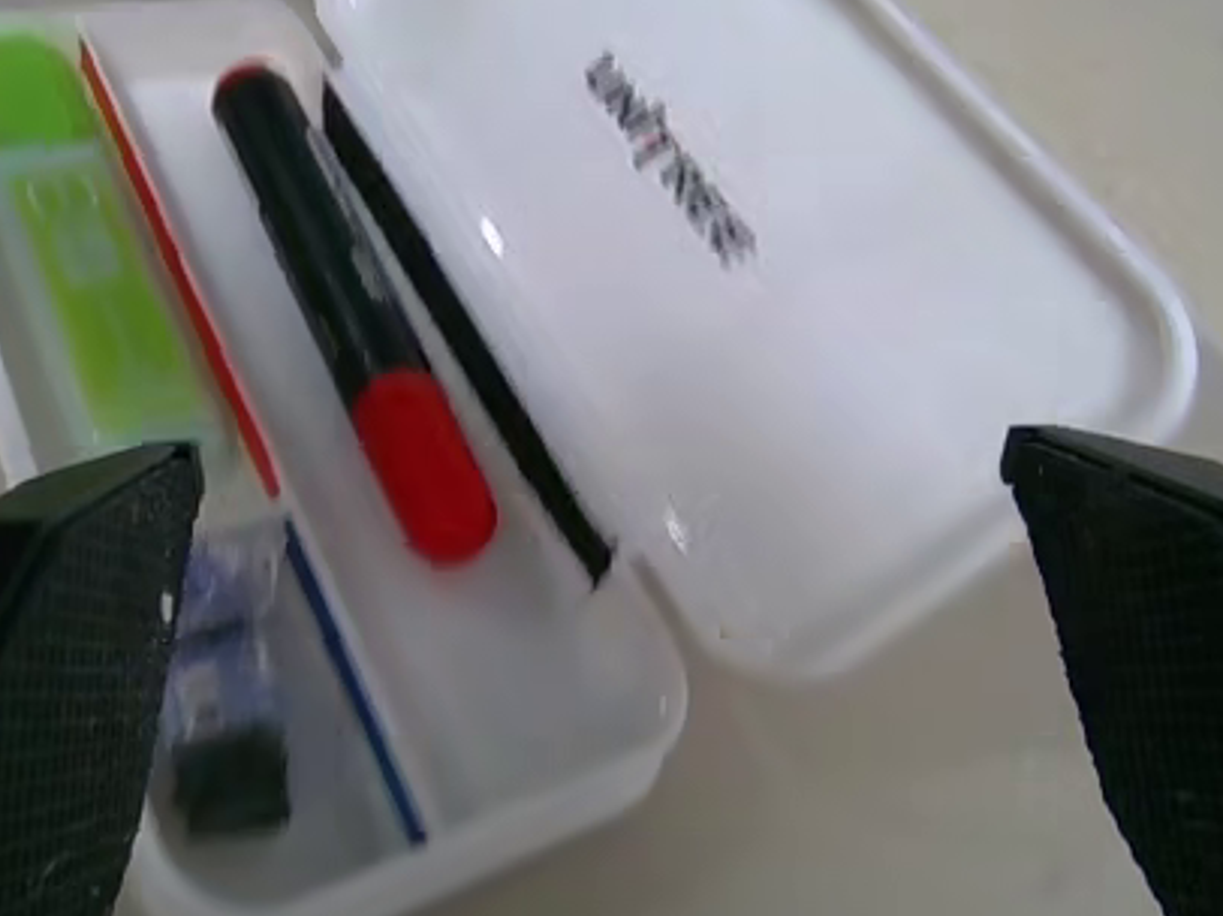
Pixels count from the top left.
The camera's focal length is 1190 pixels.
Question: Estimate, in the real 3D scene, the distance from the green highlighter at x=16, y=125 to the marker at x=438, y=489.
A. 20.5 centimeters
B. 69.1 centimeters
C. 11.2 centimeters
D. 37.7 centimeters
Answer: C. 11.2 centimeters

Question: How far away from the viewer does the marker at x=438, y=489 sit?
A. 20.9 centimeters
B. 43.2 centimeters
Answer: A. 20.9 centimeters

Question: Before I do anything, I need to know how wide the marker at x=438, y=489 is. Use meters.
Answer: 0.016 meters

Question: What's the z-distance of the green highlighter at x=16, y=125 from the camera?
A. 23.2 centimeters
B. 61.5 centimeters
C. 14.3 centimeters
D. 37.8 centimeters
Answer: A. 23.2 centimeters

